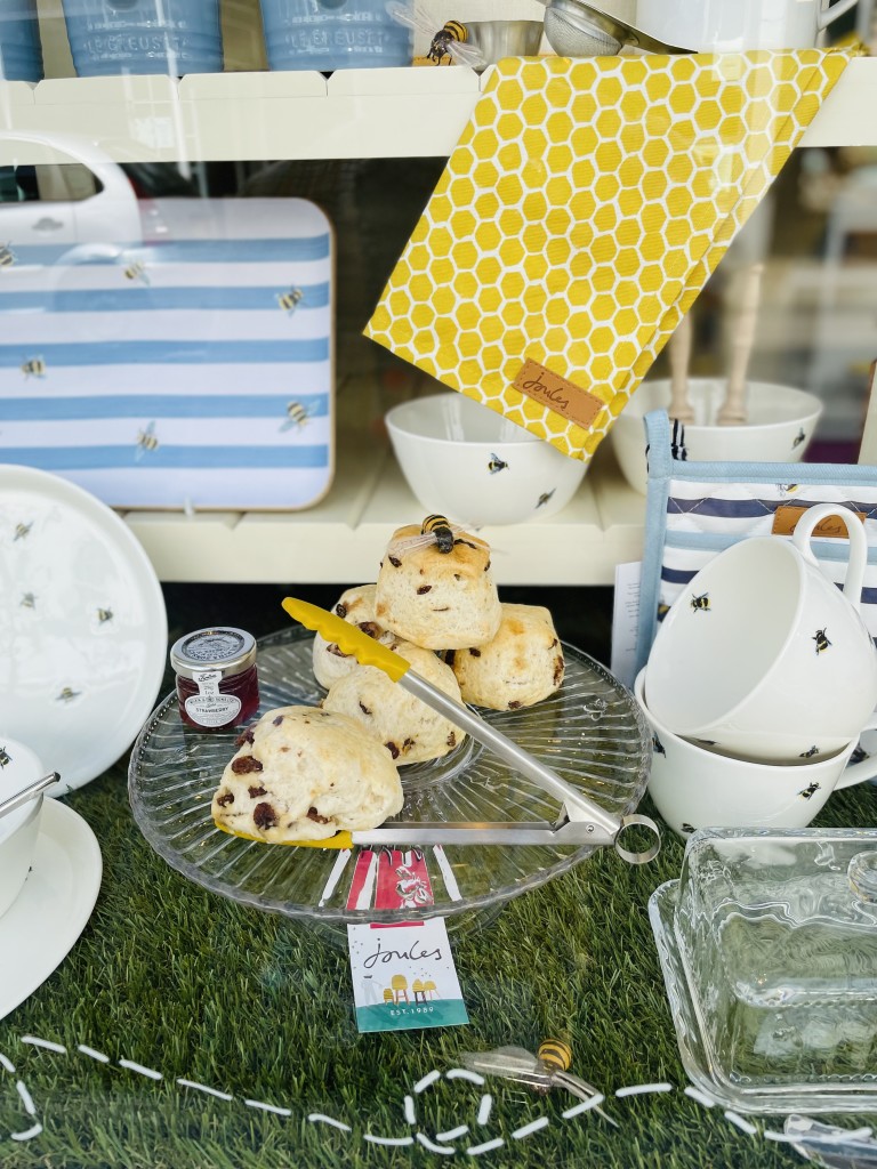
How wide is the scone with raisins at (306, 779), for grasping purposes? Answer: 87 mm
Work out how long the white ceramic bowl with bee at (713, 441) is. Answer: 138 mm
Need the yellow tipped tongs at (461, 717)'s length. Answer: 216 mm
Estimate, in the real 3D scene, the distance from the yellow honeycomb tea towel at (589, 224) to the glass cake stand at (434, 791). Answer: 340 mm
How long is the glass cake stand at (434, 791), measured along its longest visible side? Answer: 271 mm
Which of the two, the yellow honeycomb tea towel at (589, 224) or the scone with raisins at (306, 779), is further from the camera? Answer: the yellow honeycomb tea towel
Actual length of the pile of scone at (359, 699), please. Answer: 194 mm
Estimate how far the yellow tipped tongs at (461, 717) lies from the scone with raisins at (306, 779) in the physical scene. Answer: 81 mm
